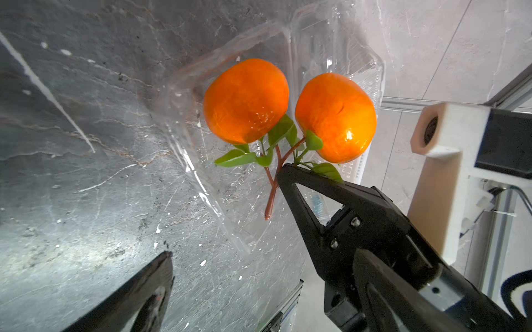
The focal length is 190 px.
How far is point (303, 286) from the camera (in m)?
0.758
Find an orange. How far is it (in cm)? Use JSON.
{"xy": [335, 109], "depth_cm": 12.5}
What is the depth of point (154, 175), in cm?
14.8
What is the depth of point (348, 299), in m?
0.106
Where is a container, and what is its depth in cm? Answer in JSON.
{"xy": [237, 194], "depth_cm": 24.5}
